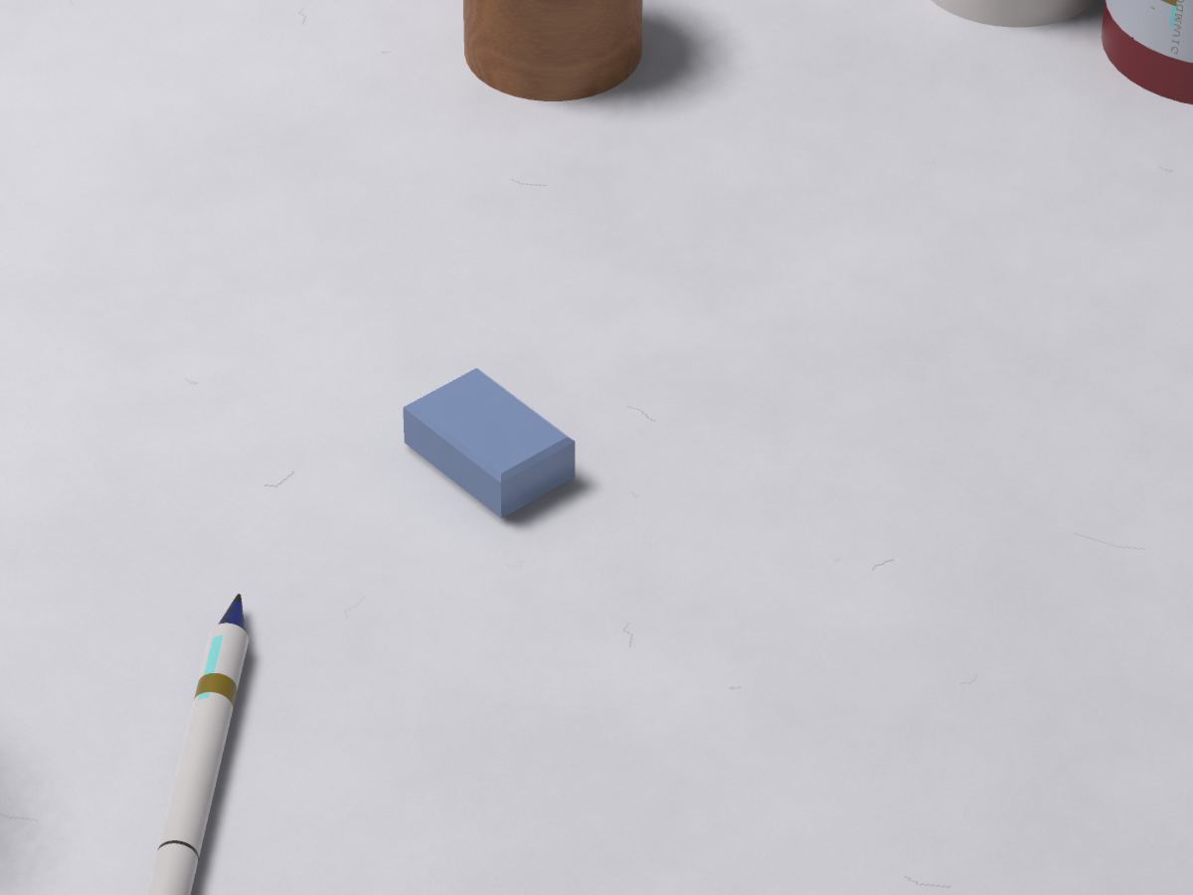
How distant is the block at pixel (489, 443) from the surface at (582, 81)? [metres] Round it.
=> Around 0.18 metres.
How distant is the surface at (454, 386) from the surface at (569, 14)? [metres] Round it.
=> Around 0.16 metres.
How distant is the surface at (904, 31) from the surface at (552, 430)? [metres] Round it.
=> Around 0.24 metres.
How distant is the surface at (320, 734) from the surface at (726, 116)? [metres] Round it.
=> Around 0.28 metres.
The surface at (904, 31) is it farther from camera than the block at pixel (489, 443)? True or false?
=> True.
